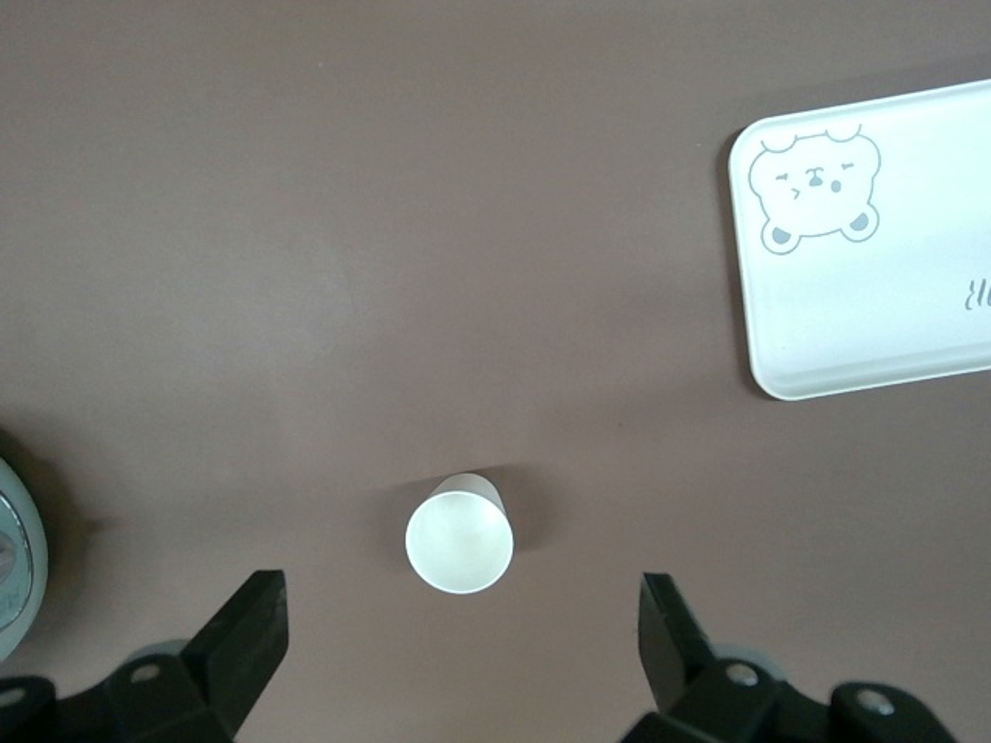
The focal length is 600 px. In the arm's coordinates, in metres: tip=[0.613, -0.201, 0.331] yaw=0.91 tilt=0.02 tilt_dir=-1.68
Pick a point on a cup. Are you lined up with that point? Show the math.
Cup: at (445, 540)
Where the gripper would land: (495, 412)
Error right in the image ~ -0.042 m
Error up in the image ~ -0.100 m
Image right, in the arm's axes = (cos(yaw), sin(yaw)) = (cos(0.91), sin(0.91)) = (0.614, 0.790)
Image up, in the arm's axes = (-sin(yaw), cos(yaw)) = (-0.790, 0.614)
Move = error right * image right + error up * image up = -0.042 * (0.614, 0.790) + (-0.100) * (-0.790, 0.614) = (0.053, -0.095) m
New position = tip + move = (0.613, -0.201) + (0.053, -0.095) = (0.666, -0.296) m
Distance to move = sqrt(0.053**2 + (-0.095)**2) = 0.109 m
Lined up (within 0.02 m)? 0.109 >= 0.02, so no
